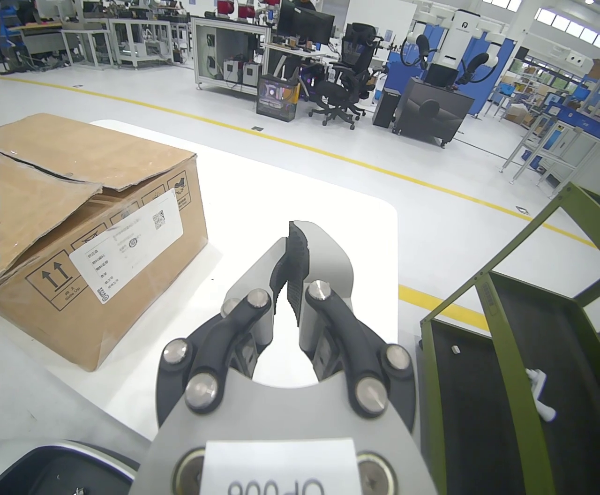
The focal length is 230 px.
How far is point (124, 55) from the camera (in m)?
3.62
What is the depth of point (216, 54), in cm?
310.2
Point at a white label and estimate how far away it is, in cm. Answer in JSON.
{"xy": [113, 257], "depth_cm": 22.5}
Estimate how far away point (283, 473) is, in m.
0.05
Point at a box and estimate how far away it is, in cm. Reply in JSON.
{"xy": [103, 221], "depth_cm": 20.3}
